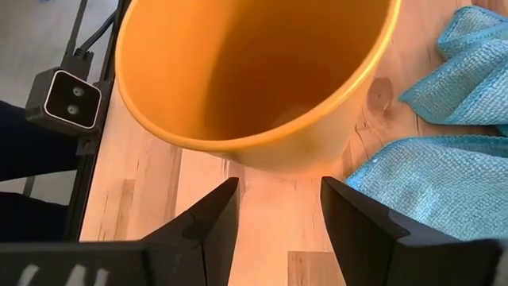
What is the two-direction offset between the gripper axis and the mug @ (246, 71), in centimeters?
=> Move the gripper 1.7 centimeters to the left and 4.3 centimeters up.
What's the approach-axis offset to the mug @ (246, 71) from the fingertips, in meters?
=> Roughly 0.047 meters ahead of the tips.
